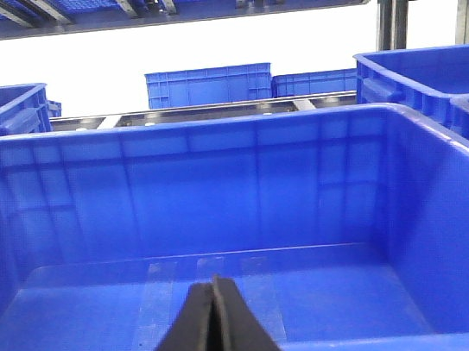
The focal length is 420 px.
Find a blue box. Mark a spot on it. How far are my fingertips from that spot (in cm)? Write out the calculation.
Where the fingertips would meet: at (215, 313), depth ≈ 11.7 cm
Blue box: at (246, 82), depth ≈ 147.0 cm
Ahead = object depth - fingertip depth = 147.0 - 11.7 = 135.3 cm
Right of the fingertips ≈ 14.2 cm
Down from the fingertips ≈ -42.9 cm
Straight-line distance = √(ahead² + right² + down²) = √(135.3² + 14.2² + (-42.9)²) = 142.6 cm
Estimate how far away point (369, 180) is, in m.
0.457
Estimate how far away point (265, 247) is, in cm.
49.3
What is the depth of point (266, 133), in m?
0.434
